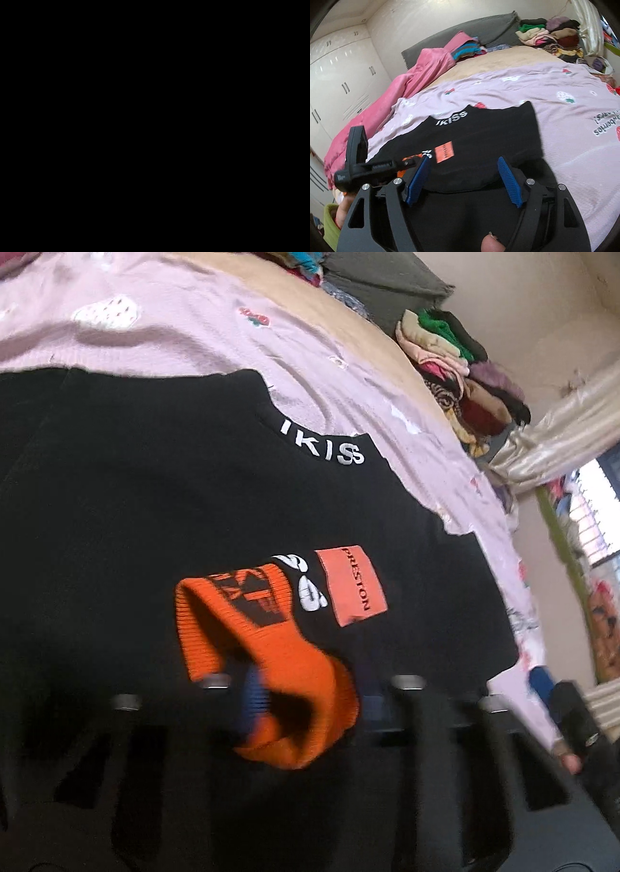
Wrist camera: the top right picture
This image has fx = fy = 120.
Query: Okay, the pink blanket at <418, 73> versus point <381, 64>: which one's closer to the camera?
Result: the pink blanket at <418, 73>
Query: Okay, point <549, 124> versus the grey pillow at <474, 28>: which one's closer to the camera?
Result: point <549, 124>
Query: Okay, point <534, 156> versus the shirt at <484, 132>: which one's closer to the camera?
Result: point <534, 156>
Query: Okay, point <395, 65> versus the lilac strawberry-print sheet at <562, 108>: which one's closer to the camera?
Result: the lilac strawberry-print sheet at <562, 108>
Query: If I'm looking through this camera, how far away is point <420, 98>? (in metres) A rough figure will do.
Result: 0.66 m
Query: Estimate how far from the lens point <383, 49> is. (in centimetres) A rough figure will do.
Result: 181 cm
